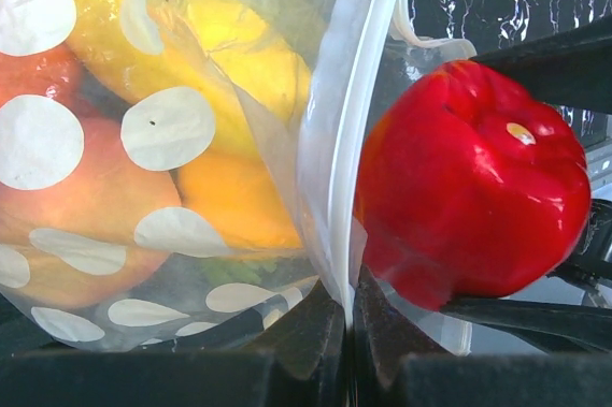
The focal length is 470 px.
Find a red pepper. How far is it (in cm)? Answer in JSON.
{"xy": [473, 198], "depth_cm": 12.6}
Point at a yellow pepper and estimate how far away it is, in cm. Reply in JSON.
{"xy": [147, 39], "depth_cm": 16.2}
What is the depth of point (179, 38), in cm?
16.4
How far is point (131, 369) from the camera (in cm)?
3.3
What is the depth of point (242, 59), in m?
0.165
